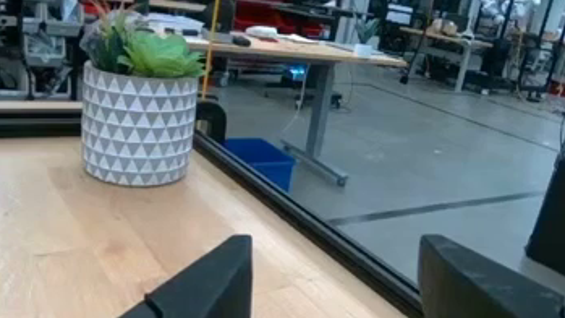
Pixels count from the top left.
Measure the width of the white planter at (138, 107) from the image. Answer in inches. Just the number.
4.8

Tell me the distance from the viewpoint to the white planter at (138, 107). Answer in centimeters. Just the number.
56.2

